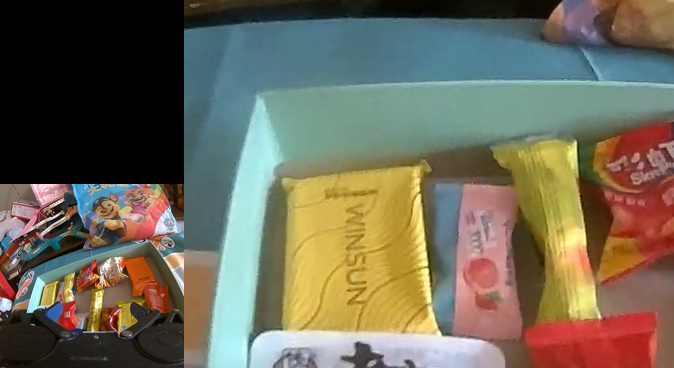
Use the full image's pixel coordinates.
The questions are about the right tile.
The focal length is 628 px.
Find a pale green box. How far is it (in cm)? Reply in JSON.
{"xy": [237, 256], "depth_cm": 21.4}
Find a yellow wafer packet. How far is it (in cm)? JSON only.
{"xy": [355, 248], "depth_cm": 24.8}
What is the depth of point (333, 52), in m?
0.36
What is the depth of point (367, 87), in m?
0.26
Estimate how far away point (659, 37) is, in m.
0.38
